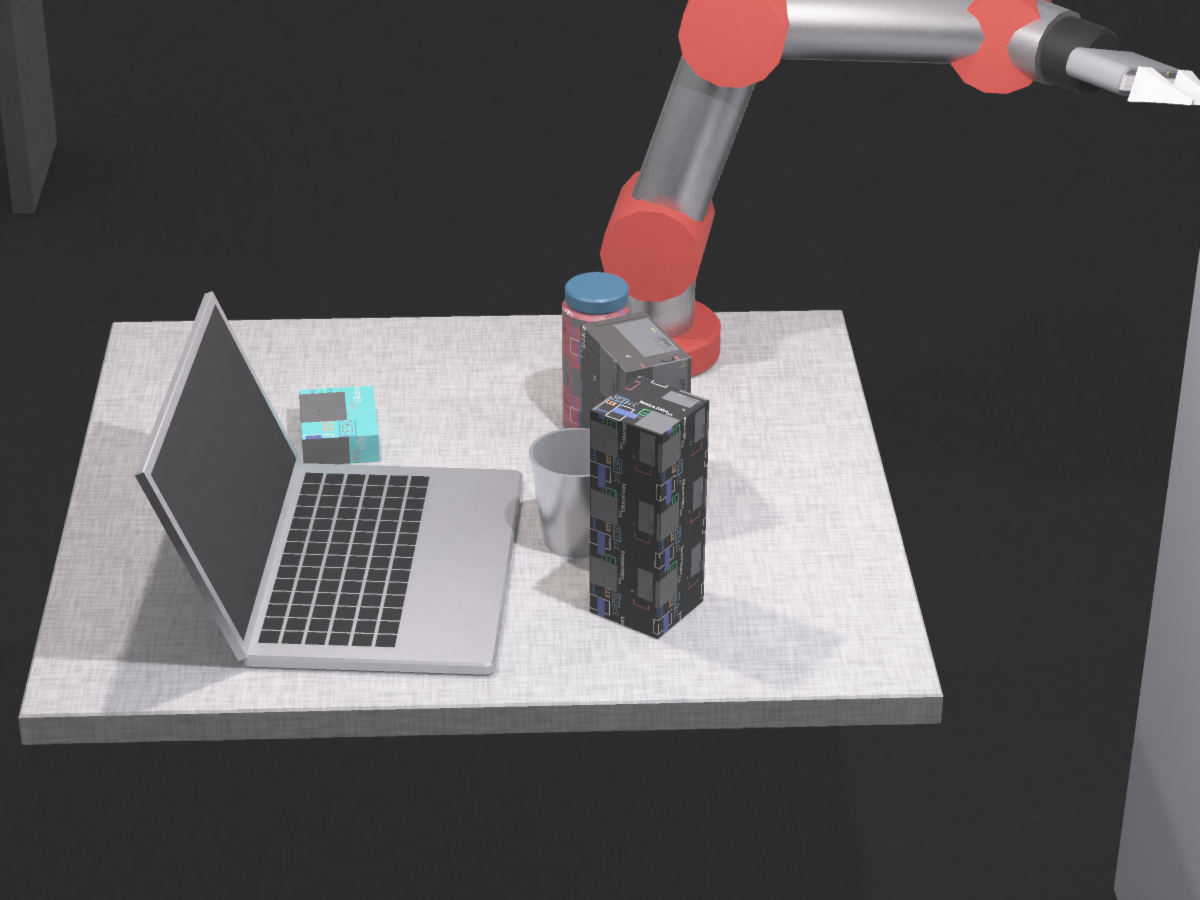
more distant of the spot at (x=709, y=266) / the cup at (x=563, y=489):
The spot at (x=709, y=266)
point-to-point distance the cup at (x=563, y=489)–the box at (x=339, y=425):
0.28 metres
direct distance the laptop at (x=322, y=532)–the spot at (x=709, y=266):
2.24 metres
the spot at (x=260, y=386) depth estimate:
2.35 metres
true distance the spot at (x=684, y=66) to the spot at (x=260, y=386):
0.48 metres
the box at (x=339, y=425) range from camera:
2.41 metres
